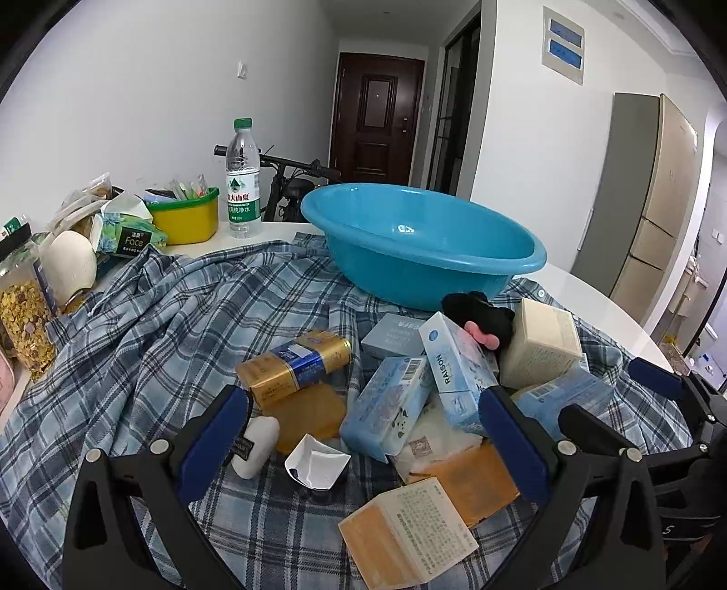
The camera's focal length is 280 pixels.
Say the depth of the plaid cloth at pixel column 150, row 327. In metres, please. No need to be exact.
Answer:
0.22 m.
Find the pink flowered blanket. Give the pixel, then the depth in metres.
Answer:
The camera can't see the pink flowered blanket from here.
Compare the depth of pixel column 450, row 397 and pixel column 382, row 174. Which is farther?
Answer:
Pixel column 382, row 174.
